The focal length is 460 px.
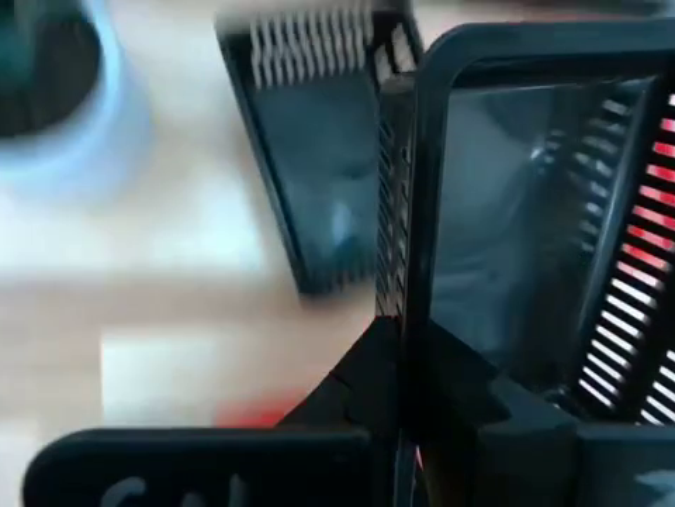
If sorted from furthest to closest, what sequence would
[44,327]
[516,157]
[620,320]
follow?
1. [44,327]
2. [620,320]
3. [516,157]

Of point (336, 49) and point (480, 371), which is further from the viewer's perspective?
point (336, 49)

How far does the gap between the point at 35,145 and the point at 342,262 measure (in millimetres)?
172

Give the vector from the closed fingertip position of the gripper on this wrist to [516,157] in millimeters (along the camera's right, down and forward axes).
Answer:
(41, -50, 31)

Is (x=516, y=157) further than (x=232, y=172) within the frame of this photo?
No

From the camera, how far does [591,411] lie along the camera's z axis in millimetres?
175

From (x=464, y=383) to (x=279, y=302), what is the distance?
22.7cm

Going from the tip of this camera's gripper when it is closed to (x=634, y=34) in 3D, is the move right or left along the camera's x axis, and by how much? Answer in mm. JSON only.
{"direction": "right", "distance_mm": 37}

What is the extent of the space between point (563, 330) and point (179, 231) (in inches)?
8.46

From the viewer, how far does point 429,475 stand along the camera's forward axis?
81mm

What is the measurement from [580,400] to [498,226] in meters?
0.09

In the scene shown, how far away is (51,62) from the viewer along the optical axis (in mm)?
215

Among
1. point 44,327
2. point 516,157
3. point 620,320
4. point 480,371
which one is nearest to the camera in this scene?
point 480,371

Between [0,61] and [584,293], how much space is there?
266 mm

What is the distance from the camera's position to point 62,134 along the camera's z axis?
21.4 centimetres

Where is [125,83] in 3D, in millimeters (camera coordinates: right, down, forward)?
(-126, -101, 275)

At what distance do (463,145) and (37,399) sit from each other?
10.64 inches

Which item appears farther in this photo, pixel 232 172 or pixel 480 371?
pixel 232 172

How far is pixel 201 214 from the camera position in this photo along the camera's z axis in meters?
0.28

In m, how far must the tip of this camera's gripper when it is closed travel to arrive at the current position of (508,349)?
0.08

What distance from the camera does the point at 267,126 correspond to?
0.29m

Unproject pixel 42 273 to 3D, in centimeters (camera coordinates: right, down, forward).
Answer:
(-16.9, 1.2, 26.7)

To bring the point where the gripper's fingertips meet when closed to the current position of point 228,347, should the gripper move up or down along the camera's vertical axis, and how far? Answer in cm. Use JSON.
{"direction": "down", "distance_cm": 3.7}

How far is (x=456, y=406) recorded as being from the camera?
0.07 metres

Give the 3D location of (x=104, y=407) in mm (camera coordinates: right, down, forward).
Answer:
(-135, 89, 267)

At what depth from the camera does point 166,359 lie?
0.900ft

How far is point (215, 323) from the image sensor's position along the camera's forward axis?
28.1 cm
